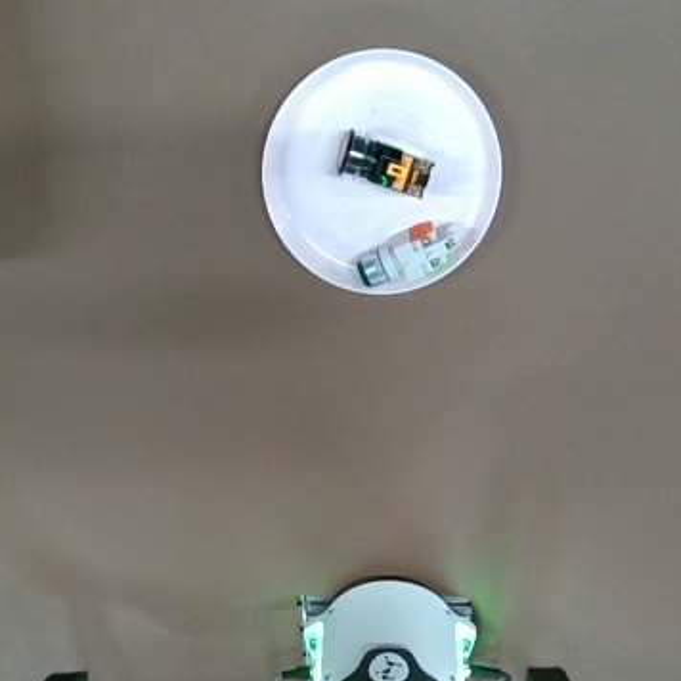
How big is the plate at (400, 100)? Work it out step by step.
True span ≈ 17.9 cm
Edge pixels: (381, 50), (381, 293)
Span in the image = 293 - 50 = 243 px
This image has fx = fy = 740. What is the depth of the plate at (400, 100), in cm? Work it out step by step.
Depth = focal length × true span / span in the image = 740 × 17.9 / 243 = 54.5 cm
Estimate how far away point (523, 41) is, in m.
0.534
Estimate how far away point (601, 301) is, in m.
0.626
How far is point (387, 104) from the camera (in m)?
0.551
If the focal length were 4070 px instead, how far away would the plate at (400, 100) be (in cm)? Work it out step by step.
Depth = focal length × true span / span in the image = 4070 × 17.9 / 243 = 299.8 cm
